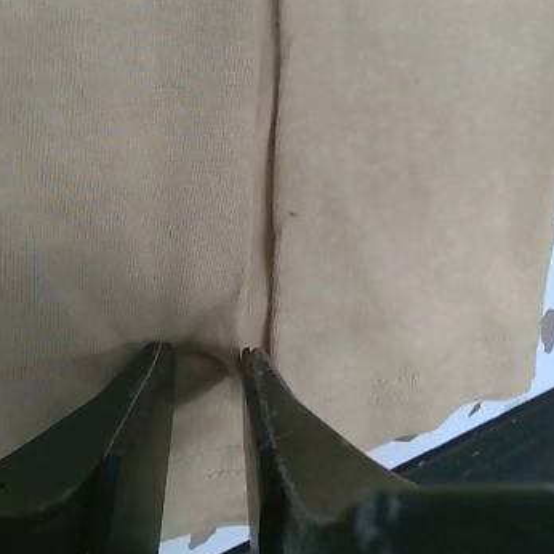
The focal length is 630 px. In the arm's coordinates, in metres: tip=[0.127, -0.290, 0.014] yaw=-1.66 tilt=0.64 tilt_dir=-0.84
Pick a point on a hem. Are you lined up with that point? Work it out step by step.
Hem: pixel (200, 353)
Spot straight below the gripper: (197, 351)
Offset right in the picture ≈ 0.000 m
Offset up in the picture ≈ -0.001 m
Picture right, in the arm's axes = (cos(yaw), sin(yaw)) = (cos(-1.66), sin(-1.66)) = (-0.089, -0.996)
Picture up, in the arm's axes = (-sin(yaw), cos(yaw)) = (0.996, -0.089)
Move = offset right × picture right + offset up × picture up = 0.000 × (-0.089, -0.996) + (-0.001) × (0.996, -0.089) = (-0.001, 0.000) m
Target = tip + move = (0.127, -0.290) + (-0.001, 0.000) = (0.126, -0.290) m
Distance to move = √((-0.001)² + 0.000²) = 0.001 m
Lined up (within 0.02 m)? 0.001 < 0.02, so yes
